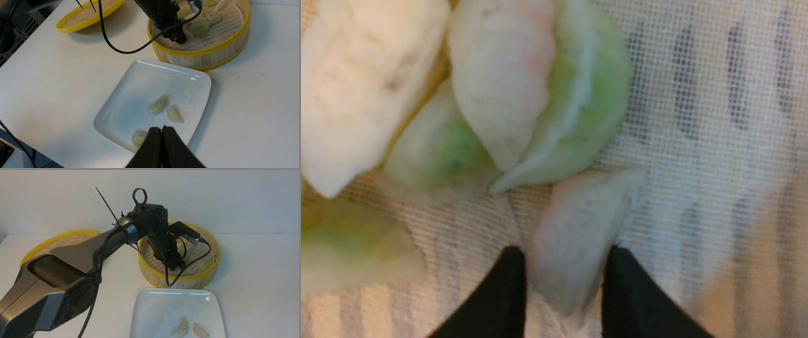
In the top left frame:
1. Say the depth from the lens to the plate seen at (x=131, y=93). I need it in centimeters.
Roughly 55.1 centimeters.
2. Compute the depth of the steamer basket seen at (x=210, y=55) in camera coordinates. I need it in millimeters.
Roughly 486 millimeters.
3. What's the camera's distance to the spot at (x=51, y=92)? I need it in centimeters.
Roughly 64.7 centimeters.
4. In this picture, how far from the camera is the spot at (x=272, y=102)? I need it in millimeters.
Roughly 440 millimeters.
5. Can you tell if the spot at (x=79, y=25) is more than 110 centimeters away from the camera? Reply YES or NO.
NO.
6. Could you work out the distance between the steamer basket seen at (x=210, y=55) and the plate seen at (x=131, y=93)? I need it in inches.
Roughly 8.6 inches.
